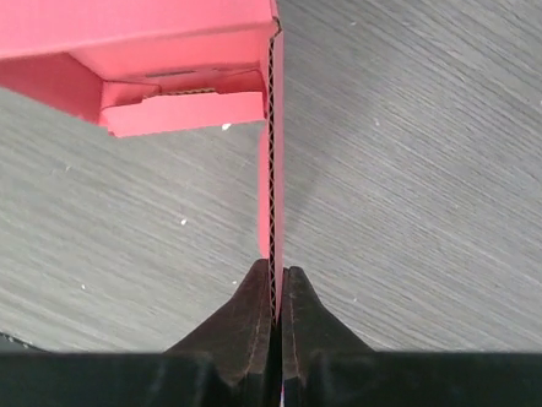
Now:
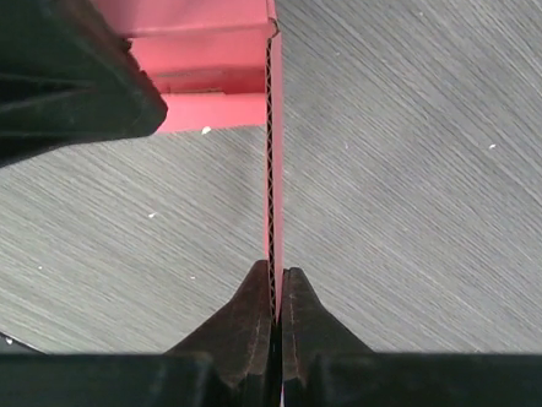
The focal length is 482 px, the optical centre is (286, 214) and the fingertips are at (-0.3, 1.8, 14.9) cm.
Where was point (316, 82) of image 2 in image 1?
[335, 58]
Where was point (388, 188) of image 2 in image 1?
[429, 163]
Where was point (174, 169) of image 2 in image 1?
[201, 171]
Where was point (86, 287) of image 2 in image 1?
[130, 302]
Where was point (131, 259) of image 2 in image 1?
[170, 269]
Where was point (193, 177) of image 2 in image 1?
[221, 177]
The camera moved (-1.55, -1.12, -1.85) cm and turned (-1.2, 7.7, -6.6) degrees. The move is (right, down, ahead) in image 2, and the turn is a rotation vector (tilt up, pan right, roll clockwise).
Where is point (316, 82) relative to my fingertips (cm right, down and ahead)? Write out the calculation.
In image 1: (335, 58)
Lens distortion: small
Corrected for the turn = (335, 58) rotated by (1.2, -7.7, 6.6) degrees = (288, 51)
Disparity in y = 51 - 82 = -31 px
Pixels from centre = 51 - 214 = -163 px
Depth = (focal length * move down - pixels from centre * move ahead) / disparity = (482 * (-1.12) - (-163) * (-1.85)) / (-31) = (-539.84 - 301.55) / (-31) = -841.39 / (-31) = 27.1 cm
Right of the camera = (x - centre x) * depth / focal length = (316 - 286) * 27.1 / 482 = 1.7 cm
Down from the camera = (y - centre y) * depth / focal length = (82 - 214) * 27.1 / 482 = -7.4 cm
From the fingertips = (right, down, depth) - fingertips = (1.7, -7.4, 27.1) - (-0.3, 1.8, 14.9) = (2.0, -9.2, 12.2) cm
Between the fingers? no
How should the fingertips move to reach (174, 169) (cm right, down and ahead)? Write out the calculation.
In image 1: (201, 171)
Lens distortion: small
Corrected for the turn = (201, 171) rotated by (1.2, -7.7, 6.6) degrees = (138, 146)
Disparity in x = 138 - 174 = -36 px
Pixels from centre = 138 - 286 = -148 px
Depth = (focal length * move right - pixels from centre * move ahead) / disparity = (482 * (-1.55) - (-148) * (-1.85)) / (-36) = (-747.1 - 273.8) / (-36) = -1020.9 / (-36) = 28.4 cm
Right of the camera = (x - centre x) * depth / focal length = (174 - 286) * 28.4 / 482 = -6.6 cm
Down from the camera = (y - centre y) * depth / focal length = (169 - 214) * 28.4 / 482 = -2.7 cm
From the fingertips = (right, down, depth) - fingertips = (-6.6, -2.7, 28.4) - (-0.3, 1.8, 14.9) = (-6.3, -4.5, 13.5) cm
Between the fingers? no
